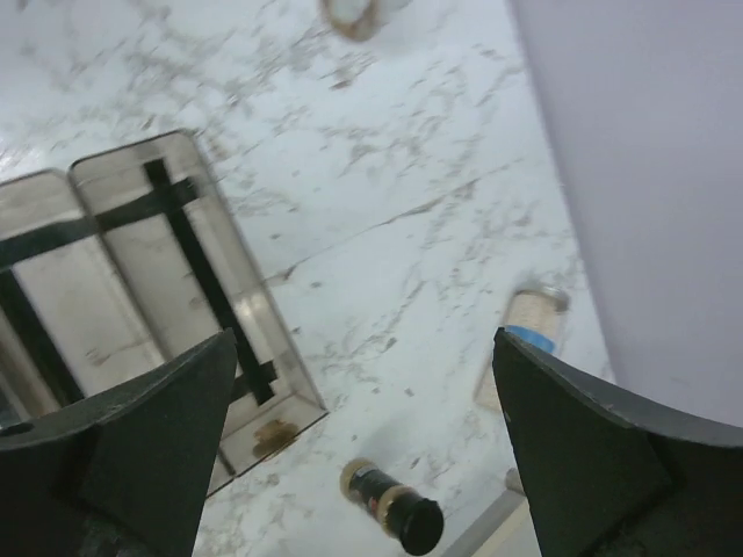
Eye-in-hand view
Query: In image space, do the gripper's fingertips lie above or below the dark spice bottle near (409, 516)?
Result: In the picture, the gripper's fingertips are above the dark spice bottle near (409, 516).
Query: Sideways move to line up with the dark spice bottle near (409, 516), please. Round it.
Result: Close to 3 cm to the right.
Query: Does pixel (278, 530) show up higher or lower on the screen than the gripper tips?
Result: Pixel (278, 530) is lower in the picture.
